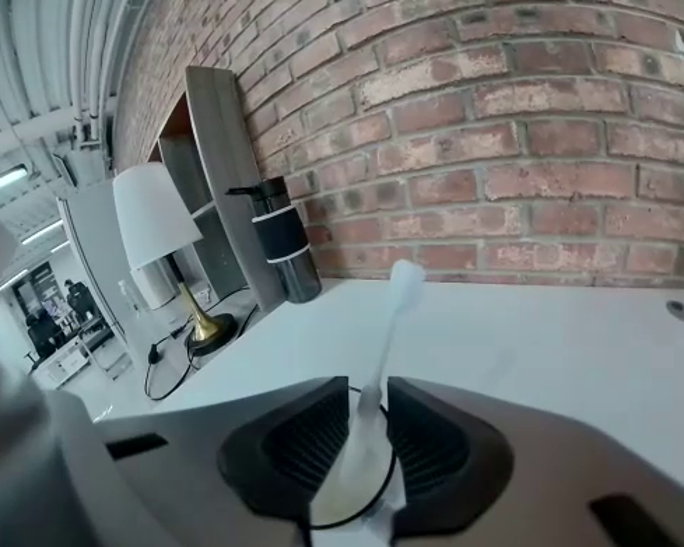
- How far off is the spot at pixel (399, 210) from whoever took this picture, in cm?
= 34.8
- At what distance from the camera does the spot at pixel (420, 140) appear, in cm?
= 27.6
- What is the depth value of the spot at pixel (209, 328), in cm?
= 42.0
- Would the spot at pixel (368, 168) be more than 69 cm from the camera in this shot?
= Nope
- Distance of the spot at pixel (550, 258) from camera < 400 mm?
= Yep
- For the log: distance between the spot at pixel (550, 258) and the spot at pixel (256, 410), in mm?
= 390
